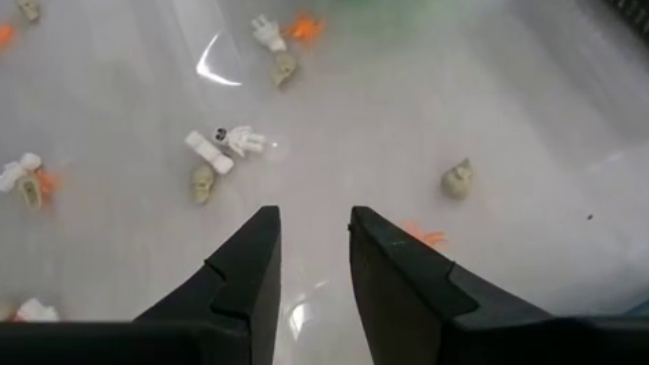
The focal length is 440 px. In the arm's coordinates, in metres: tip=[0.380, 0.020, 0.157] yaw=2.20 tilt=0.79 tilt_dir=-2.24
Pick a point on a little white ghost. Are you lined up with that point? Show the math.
Little white ghost: at (244, 140)
Going straight down, the gripper lands at: (374, 291)
Error right in the image ≈ -0.074 m
Error up in the image ≈ 0.095 m
Image right, in the arm's axes = (cos(yaw), sin(yaw)) = (cos(2.20), sin(2.20)) = (-0.589, 0.808)
Image up, in the arm's axes = (-sin(yaw), cos(yaw)) = (-0.808, -0.589)
Move = error right × image right + error up × image up = -0.074 × (-0.589, 0.808) + 0.095 × (-0.808, -0.589) = (-0.033, -0.116) m
Goal = tip + move = (0.380, 0.020) + (-0.033, -0.116) = (0.347, -0.096) m
Length of the move = √((-0.033)² + (-0.116)²) = 0.121 m
Lined up (within 0.02 m)? 0.121 ≥ 0.02, so no
